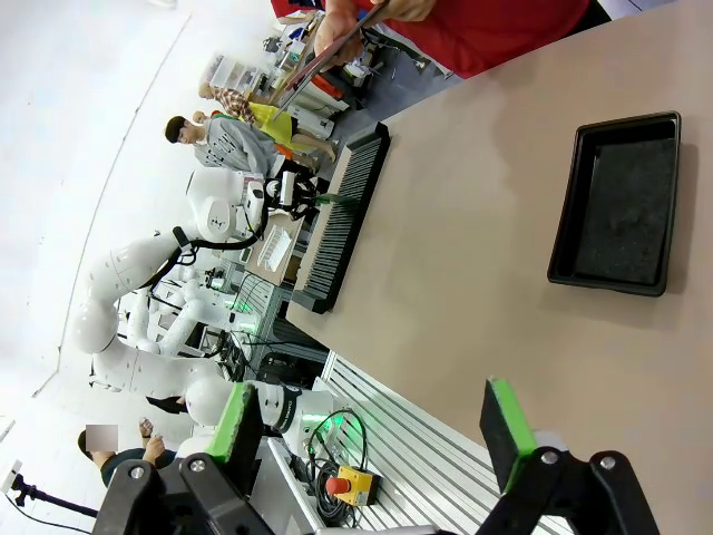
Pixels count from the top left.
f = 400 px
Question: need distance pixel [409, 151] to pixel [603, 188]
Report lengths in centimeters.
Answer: 52.2 cm

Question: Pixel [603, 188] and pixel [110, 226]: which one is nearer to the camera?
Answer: pixel [603, 188]

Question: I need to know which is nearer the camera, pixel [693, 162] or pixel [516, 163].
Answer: pixel [693, 162]

